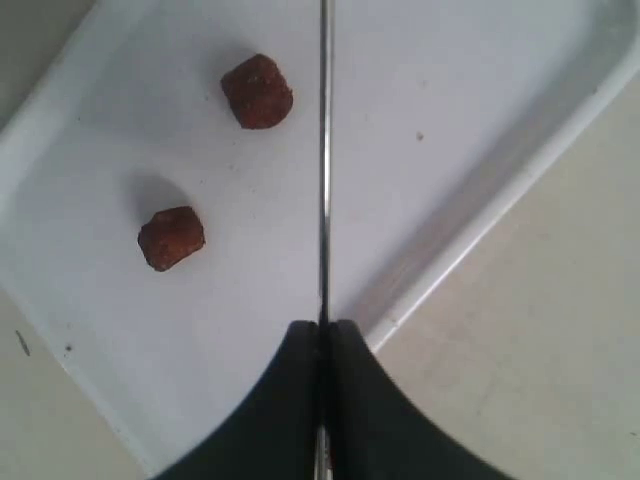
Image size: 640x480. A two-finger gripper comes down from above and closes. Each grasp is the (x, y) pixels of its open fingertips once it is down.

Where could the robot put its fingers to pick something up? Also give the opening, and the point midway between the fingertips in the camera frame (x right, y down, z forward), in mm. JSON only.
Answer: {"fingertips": [[175, 296], [182, 179]], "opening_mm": 50, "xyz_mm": [-59, 7, 209]}

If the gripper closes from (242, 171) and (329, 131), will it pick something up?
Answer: No

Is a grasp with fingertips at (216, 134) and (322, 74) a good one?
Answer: Yes

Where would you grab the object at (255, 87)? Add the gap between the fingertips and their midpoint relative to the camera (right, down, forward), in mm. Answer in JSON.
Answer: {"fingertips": [[219, 125], [313, 72]], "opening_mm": 45, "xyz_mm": [-22, -50, 201]}

